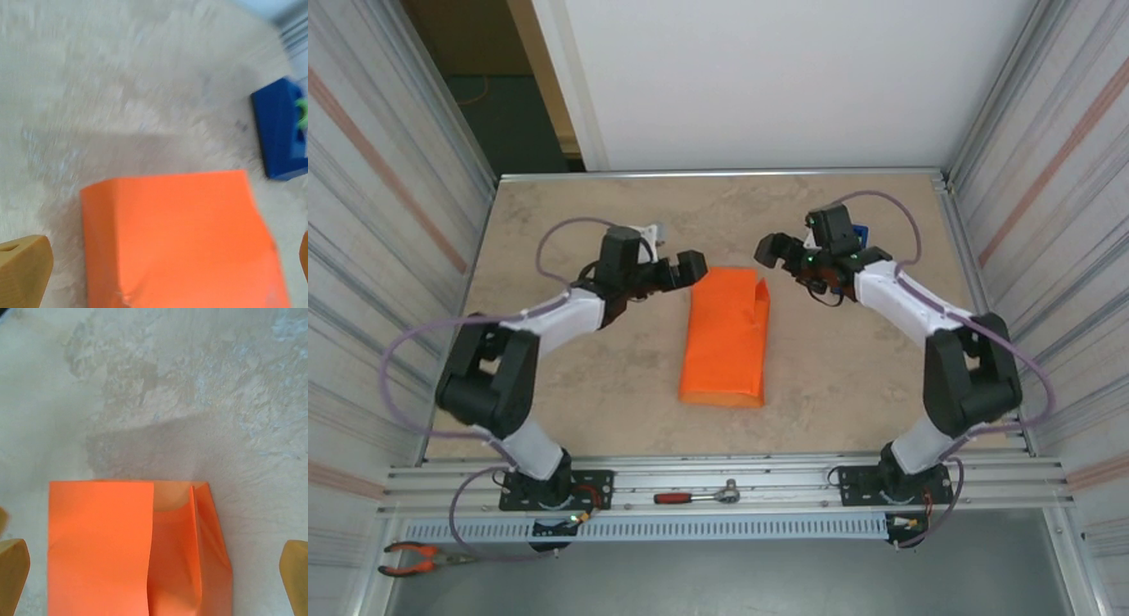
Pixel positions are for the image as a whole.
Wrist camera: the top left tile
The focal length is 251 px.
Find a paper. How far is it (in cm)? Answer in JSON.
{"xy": [174, 237], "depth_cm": 15.3}
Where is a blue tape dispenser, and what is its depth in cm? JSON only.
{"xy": [282, 128], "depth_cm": 37.6}
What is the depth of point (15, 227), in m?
0.163
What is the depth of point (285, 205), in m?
0.404
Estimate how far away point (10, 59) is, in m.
0.193
